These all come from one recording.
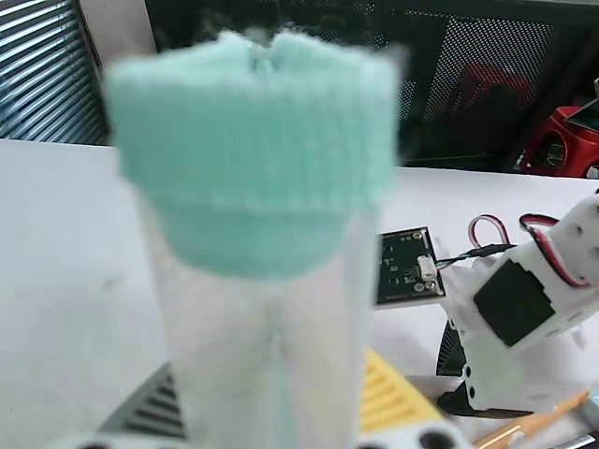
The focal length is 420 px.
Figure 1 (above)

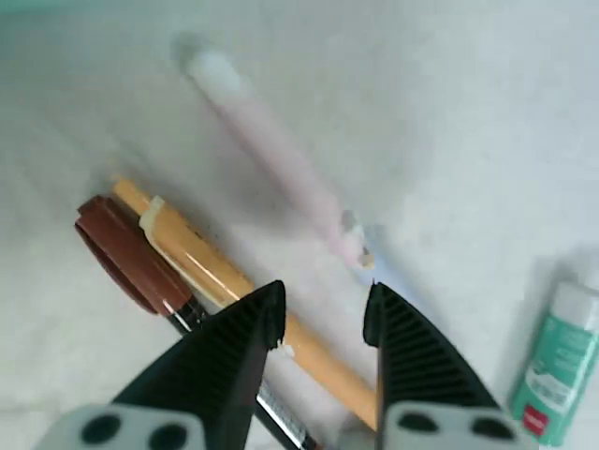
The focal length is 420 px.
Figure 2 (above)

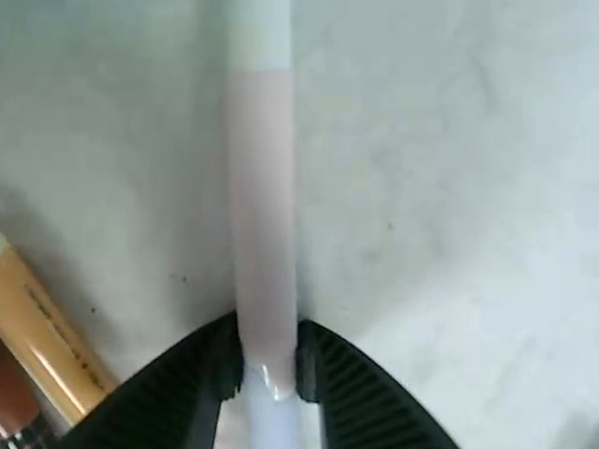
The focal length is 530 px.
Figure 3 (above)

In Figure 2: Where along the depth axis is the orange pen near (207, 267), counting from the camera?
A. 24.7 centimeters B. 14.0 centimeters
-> B. 14.0 centimeters
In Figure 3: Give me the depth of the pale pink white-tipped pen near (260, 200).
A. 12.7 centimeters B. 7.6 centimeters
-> A. 12.7 centimeters
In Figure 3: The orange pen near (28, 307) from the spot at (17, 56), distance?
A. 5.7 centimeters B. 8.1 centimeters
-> A. 5.7 centimeters
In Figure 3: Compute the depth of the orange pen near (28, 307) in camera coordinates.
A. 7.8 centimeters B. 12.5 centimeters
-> B. 12.5 centimeters
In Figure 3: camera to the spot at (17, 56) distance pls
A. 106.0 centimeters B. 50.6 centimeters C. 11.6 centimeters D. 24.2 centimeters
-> C. 11.6 centimeters
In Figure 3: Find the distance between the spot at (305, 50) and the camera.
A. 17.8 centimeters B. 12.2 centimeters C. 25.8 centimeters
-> B. 12.2 centimeters
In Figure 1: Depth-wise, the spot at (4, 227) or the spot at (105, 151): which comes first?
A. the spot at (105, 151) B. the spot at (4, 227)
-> B. the spot at (4, 227)
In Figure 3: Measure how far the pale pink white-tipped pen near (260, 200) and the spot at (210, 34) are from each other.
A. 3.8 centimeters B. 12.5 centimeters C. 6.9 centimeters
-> A. 3.8 centimeters
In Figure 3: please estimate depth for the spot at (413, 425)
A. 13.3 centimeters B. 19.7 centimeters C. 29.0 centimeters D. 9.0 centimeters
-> D. 9.0 centimeters
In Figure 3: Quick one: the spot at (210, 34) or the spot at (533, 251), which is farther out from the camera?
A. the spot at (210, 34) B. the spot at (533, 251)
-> B. the spot at (533, 251)
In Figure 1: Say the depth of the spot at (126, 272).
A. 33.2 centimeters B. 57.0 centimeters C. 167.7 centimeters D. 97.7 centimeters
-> A. 33.2 centimeters
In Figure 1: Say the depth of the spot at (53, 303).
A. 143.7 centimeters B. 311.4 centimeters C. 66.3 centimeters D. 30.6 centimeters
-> D. 30.6 centimeters
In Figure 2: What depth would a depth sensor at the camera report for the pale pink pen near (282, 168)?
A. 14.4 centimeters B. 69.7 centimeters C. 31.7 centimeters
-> A. 14.4 centimeters
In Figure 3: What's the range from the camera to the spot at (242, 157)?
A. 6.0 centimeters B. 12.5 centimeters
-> B. 12.5 centimeters
